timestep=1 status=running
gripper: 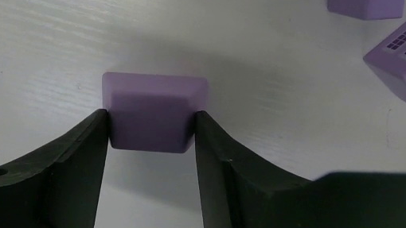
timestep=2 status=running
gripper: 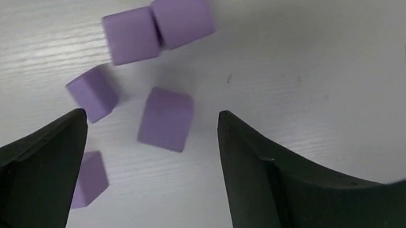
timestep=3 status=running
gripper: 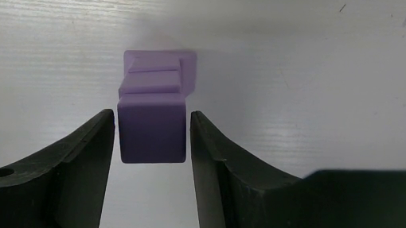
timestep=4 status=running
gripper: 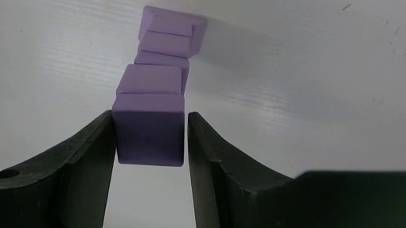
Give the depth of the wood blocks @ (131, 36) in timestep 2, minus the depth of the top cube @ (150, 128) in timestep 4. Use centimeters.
4.6
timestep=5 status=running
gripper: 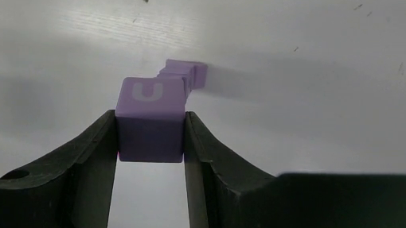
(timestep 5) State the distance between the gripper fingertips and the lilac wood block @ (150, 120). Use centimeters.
1.5
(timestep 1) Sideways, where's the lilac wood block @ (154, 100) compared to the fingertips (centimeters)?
right 0.2
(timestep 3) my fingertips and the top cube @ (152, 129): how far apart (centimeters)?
1.3
